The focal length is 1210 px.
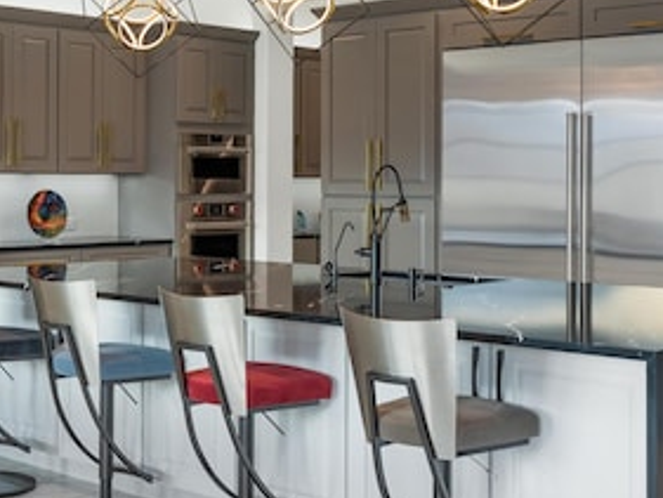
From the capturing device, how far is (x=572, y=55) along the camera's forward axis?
6.45m

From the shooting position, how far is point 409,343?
3.06 meters

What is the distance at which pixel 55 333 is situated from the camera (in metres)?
4.39

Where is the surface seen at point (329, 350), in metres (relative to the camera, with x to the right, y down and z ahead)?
(-0.01, 0.33, 3.99)

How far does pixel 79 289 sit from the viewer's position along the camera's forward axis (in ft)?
13.2

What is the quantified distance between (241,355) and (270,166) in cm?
522

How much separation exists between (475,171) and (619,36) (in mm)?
1104

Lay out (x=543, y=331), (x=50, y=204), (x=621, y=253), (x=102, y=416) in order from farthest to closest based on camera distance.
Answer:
(x=50, y=204) > (x=621, y=253) > (x=102, y=416) > (x=543, y=331)

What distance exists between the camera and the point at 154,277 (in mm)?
4856

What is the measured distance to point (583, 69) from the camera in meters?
6.40

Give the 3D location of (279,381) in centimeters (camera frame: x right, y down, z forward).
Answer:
(-16, 41, 375)

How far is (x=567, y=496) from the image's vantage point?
134 inches

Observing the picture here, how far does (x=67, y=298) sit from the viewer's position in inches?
159

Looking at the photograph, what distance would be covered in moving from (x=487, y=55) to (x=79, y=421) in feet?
10.6

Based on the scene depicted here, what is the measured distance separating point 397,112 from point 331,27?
0.85 metres

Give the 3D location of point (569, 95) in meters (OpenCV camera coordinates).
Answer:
(1.26, -0.81, 6.46)

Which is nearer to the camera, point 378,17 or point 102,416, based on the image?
point 102,416

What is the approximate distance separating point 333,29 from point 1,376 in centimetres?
341

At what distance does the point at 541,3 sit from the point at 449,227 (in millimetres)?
1359

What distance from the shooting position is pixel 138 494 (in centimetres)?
469

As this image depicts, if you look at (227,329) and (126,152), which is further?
(126,152)

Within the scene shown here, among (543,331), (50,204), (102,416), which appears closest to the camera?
(543,331)

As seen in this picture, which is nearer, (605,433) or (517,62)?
(605,433)
